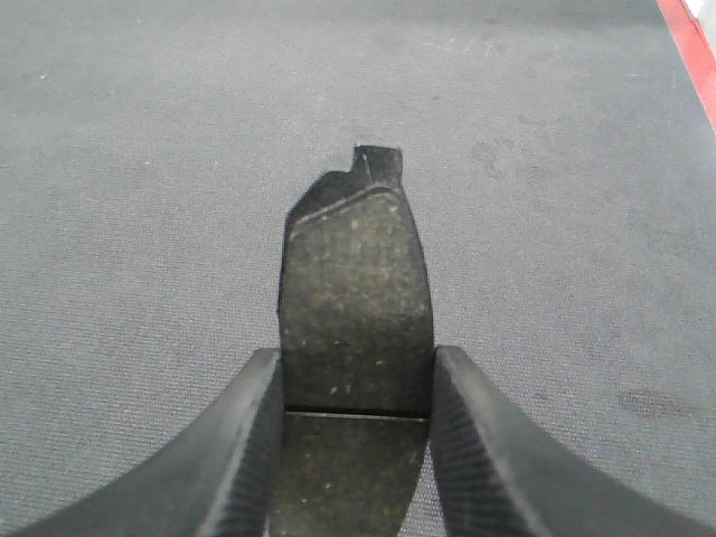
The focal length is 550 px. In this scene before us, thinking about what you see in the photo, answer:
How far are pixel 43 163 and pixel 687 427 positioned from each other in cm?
48.7

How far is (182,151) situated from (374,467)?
0.389m

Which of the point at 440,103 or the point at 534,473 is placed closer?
the point at 534,473

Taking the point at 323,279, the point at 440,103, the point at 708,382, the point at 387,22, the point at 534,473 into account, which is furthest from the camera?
the point at 387,22

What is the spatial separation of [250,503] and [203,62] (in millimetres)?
532

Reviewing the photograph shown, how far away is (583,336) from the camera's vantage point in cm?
34.2

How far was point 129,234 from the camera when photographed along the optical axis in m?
0.402

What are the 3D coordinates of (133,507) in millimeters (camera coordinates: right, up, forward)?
(-26, -30, 65)

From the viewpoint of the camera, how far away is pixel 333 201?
0.127m

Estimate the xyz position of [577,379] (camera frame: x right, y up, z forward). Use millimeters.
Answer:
(128, -75, 323)

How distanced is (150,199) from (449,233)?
226 millimetres

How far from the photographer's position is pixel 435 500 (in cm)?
27.9

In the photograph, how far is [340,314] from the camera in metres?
0.121

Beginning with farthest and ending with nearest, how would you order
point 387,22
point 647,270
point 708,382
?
point 387,22 > point 647,270 > point 708,382

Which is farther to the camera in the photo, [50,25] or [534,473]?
[50,25]

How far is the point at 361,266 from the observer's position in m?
0.123

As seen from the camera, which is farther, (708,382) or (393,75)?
(393,75)

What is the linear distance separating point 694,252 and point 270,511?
36.5 cm

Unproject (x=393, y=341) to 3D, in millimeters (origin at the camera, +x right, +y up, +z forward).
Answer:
(8, -20, 121)

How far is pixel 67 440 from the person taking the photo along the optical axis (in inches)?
12.06

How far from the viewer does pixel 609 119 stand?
1.561 ft

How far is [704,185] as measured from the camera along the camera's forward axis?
42.2 cm

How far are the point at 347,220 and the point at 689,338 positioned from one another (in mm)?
303
